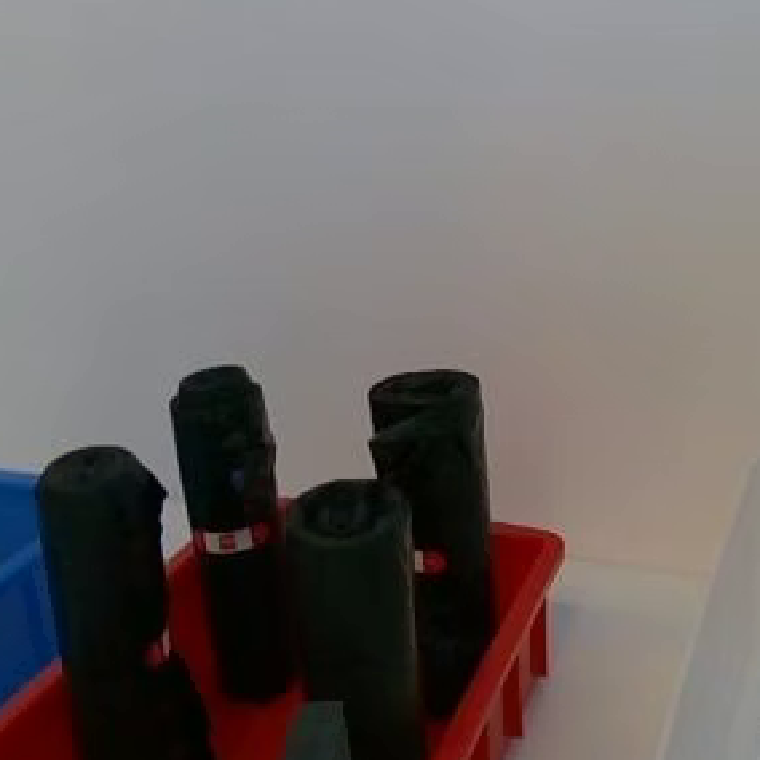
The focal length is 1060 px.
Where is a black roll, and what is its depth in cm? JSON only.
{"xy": [426, 413], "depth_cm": 42.6}
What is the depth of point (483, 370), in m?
0.600
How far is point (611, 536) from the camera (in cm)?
61.9
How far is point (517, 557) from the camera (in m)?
0.515
